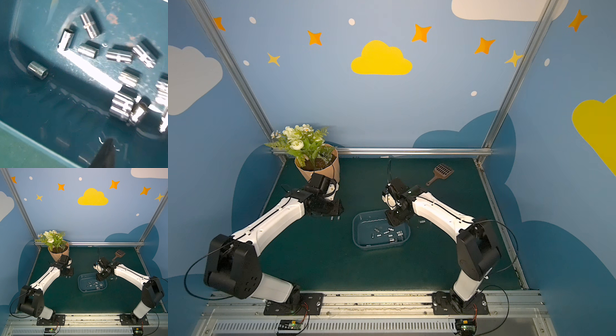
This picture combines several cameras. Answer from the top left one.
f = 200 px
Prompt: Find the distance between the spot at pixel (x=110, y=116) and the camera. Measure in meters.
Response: About 0.231 m.

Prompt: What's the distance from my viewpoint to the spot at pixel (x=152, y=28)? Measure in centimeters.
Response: I'd say 18.8 cm.

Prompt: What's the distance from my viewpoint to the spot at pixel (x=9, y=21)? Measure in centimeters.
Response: Looks like 25.4 cm.

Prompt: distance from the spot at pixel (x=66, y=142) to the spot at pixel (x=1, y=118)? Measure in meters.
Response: Estimated: 0.060 m.

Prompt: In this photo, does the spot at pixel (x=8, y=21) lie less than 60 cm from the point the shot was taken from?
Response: yes

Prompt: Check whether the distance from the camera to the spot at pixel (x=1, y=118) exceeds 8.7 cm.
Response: yes

